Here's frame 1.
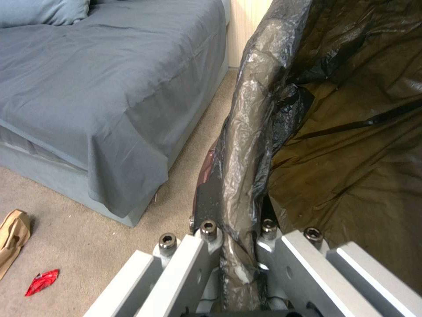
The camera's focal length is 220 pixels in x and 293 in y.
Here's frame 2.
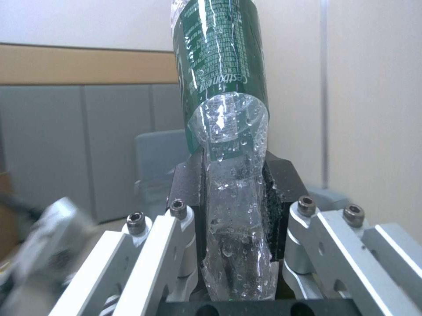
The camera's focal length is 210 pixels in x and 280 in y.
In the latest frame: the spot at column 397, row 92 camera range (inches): 23.5
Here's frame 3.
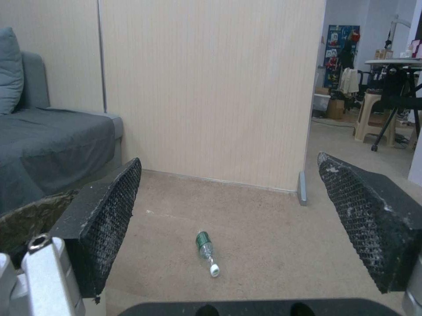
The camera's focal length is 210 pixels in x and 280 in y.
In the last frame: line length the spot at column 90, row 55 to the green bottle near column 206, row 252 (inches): 45.1
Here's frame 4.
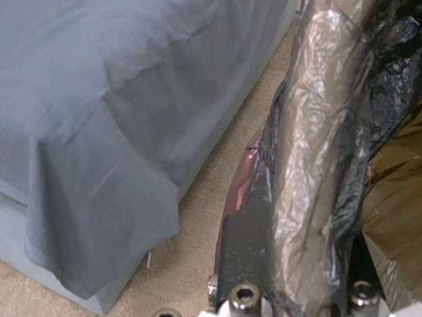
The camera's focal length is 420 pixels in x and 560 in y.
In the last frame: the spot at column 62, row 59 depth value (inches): 17.6
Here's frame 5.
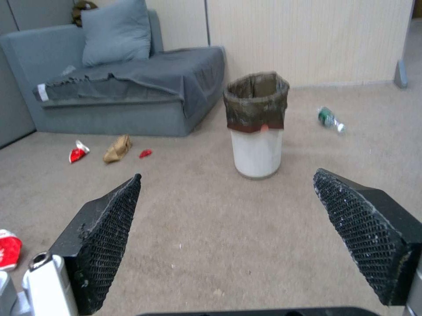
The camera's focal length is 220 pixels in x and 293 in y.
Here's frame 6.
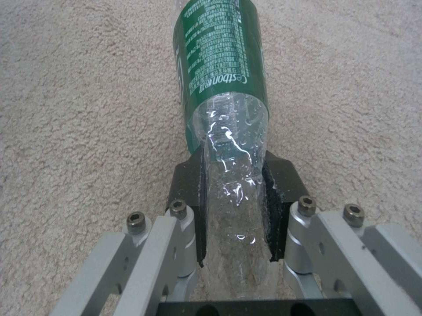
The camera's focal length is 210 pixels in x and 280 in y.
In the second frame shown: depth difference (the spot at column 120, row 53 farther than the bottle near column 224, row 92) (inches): 54.7
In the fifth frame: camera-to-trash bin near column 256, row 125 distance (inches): 28.0
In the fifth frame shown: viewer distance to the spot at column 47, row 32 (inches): 59.7
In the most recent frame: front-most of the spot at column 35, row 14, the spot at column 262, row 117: spot at column 262, row 117
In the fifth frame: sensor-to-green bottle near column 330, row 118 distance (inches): 39.9
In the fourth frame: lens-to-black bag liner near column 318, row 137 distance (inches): 4.1
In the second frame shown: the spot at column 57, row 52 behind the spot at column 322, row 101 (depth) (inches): 24.4
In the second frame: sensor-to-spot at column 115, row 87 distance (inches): 60.0
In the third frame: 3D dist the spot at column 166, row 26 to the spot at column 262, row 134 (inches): 26.8
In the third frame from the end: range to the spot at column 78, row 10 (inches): 20.1
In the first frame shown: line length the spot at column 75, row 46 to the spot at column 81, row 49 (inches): 1.7
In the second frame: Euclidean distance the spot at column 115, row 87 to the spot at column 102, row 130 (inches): 9.9
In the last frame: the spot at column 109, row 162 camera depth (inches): 6.5
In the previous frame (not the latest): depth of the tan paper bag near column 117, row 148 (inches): 42.9
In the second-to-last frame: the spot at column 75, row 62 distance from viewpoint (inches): 66.5
